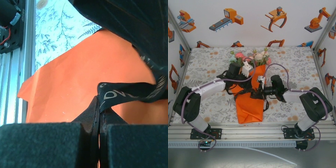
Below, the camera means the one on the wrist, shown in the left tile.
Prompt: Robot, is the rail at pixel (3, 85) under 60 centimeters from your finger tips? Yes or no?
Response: yes

